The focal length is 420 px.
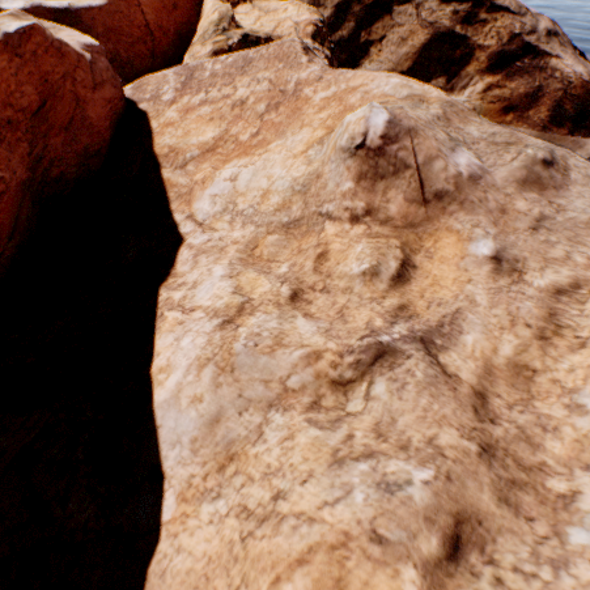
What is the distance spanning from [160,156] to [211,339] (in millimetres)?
11175

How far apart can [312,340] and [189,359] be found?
10.5 ft

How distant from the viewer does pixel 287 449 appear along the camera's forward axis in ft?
28.4

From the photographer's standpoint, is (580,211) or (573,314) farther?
(580,211)

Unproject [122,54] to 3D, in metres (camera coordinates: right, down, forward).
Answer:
(-11.76, -16.20, 28.08)

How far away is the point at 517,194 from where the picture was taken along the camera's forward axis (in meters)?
13.2

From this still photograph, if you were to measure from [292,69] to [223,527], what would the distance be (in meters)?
18.1

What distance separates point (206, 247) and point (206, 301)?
9.35ft

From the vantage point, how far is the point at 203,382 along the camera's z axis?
33.2ft

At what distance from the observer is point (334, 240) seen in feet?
43.4

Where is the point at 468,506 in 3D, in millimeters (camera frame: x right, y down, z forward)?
(3039, 3755, 7495)

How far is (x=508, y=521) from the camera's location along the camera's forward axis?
755 cm

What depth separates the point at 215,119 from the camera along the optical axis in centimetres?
1873

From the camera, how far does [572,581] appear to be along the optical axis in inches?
264

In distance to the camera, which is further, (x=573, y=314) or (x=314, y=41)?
(x=314, y=41)

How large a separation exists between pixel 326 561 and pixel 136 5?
108 feet

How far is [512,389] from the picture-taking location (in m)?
10.1

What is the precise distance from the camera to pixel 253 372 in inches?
400

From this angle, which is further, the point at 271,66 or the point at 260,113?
the point at 271,66

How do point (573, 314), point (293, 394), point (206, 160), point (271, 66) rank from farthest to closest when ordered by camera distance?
point (271, 66) → point (206, 160) → point (573, 314) → point (293, 394)

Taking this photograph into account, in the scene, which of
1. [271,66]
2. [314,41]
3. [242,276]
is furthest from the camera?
[314,41]

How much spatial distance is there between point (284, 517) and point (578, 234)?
11444 millimetres

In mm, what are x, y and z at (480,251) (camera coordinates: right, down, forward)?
(5131, -1177, 12137)
